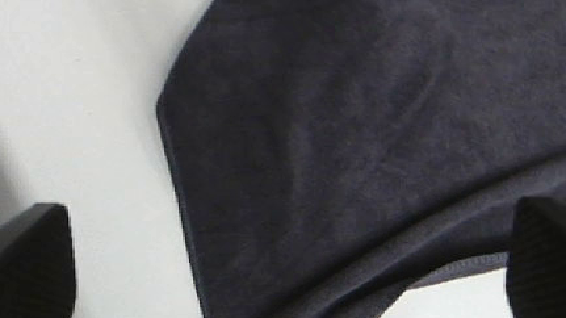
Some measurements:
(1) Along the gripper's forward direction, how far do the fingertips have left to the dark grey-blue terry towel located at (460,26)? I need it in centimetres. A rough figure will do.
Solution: approximately 28 centimetres
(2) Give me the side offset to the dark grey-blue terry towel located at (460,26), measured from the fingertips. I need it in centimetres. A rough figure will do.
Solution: right by 11 centimetres
